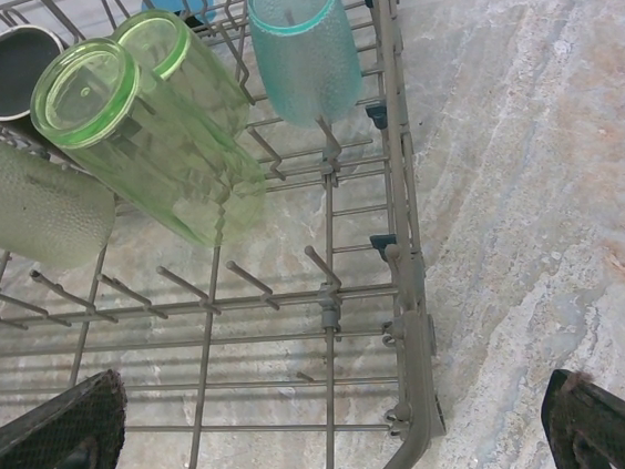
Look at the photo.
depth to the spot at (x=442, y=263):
0.308 m
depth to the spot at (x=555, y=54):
0.355 m
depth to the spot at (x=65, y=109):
0.222 m
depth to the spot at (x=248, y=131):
0.384 m
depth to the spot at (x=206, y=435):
0.305 m
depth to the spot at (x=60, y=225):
0.325 m
